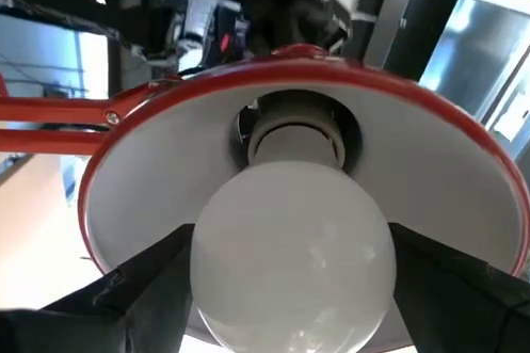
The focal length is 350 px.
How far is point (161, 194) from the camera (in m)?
0.145
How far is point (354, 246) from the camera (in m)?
0.084
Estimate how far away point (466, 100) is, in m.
2.151
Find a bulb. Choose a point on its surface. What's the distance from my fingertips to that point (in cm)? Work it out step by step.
Where the fingertips would meet: pixel (294, 237), depth ≈ 10.9 cm
Bulb: pixel (292, 265), depth ≈ 8.3 cm
Ahead = object depth − fingertip depth = 8.3 − 10.9 = -2.6 cm
Right of the fingertips ≈ -0.3 cm
Down from the fingertips ≈ 0.2 cm
Distance = √(ahead² + right² + down²) = √((-2.6)² + (-0.3)² + 0.2²) = 2.6 cm
